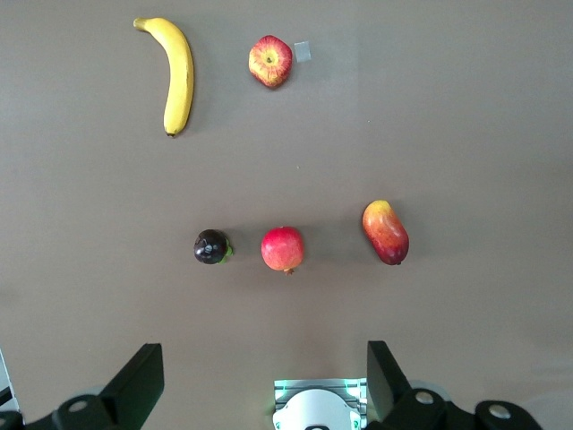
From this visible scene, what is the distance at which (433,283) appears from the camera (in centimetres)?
67.1

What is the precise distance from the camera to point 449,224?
640mm

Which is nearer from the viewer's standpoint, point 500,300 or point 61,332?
point 500,300

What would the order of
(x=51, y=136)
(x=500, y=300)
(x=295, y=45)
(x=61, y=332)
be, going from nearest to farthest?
(x=295, y=45)
(x=51, y=136)
(x=500, y=300)
(x=61, y=332)

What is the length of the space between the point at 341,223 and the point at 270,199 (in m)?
0.139

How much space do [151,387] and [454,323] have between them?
0.689 metres

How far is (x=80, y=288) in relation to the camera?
2.293 ft

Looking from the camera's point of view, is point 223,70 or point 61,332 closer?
point 223,70

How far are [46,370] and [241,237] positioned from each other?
538 millimetres

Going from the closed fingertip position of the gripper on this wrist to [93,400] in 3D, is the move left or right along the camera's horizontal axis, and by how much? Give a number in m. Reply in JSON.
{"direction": "left", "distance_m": 0.050}

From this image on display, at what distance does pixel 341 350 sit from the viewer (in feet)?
2.345

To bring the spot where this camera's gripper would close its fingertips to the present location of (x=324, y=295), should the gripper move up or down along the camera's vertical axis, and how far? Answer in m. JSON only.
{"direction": "down", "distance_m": 0.088}

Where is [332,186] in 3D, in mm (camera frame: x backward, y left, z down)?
(-630, -78, -58)

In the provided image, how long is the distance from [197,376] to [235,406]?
0.110 meters

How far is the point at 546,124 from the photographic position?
1.935ft

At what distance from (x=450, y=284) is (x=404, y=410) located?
0.639 meters

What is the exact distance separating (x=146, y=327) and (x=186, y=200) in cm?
28.9

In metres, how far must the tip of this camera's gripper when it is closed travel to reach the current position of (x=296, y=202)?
0.484

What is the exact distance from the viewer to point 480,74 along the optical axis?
0.574 meters

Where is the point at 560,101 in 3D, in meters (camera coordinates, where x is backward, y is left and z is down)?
(-0.580, -0.457, -0.198)

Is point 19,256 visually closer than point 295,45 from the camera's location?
No

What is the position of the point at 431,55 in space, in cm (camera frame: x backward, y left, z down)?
(-56.9, -23.4, -27.1)

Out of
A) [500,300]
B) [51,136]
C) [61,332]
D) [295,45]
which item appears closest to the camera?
[295,45]

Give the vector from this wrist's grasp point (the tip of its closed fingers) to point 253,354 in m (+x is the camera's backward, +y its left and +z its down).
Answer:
(-0.560, 0.064, 0.221)

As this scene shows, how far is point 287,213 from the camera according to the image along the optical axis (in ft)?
2.116

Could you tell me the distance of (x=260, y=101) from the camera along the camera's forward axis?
1.961 ft

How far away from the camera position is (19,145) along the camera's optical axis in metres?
0.630
